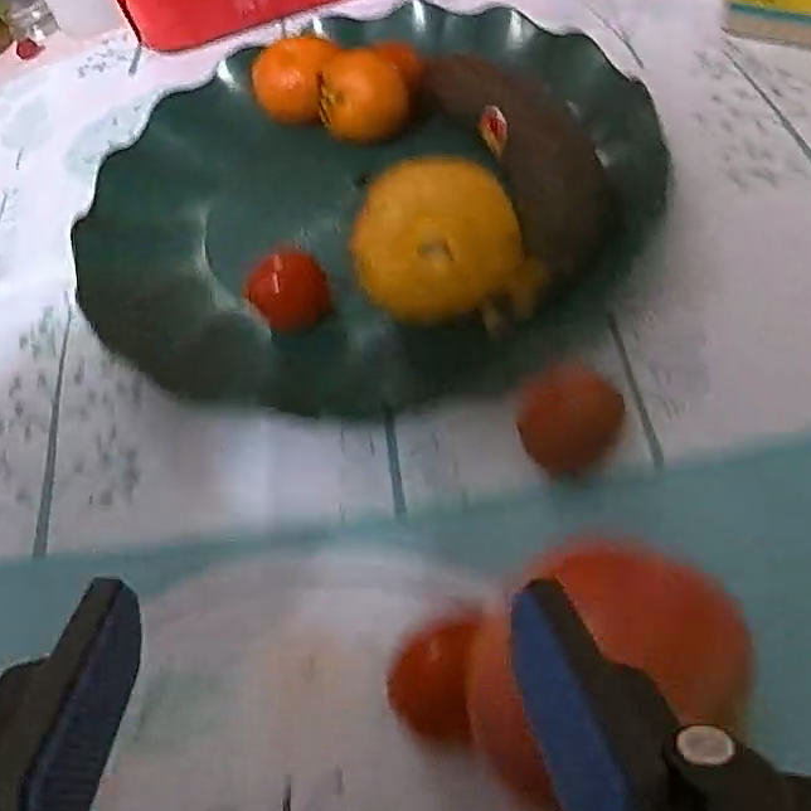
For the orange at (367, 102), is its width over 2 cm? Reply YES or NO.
YES.
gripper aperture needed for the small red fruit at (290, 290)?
2.6 cm.
